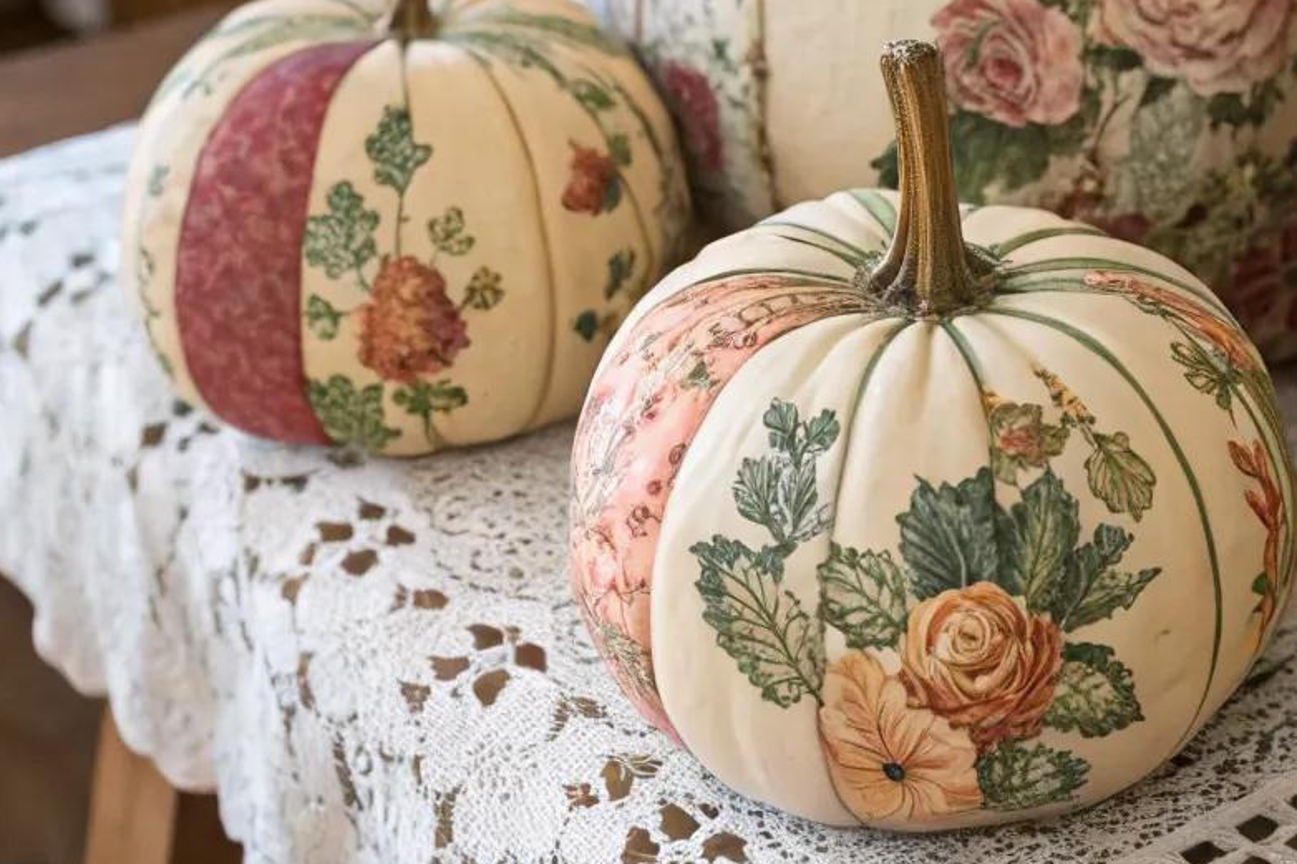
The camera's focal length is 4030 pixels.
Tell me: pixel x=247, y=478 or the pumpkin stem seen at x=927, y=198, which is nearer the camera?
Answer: the pumpkin stem seen at x=927, y=198
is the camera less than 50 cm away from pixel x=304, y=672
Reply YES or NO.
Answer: NO
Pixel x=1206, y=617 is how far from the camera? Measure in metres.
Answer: 1.078 m
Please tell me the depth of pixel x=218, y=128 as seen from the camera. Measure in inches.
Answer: 48.7 in
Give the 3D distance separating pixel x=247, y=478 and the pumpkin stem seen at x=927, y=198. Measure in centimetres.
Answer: 28.8 cm
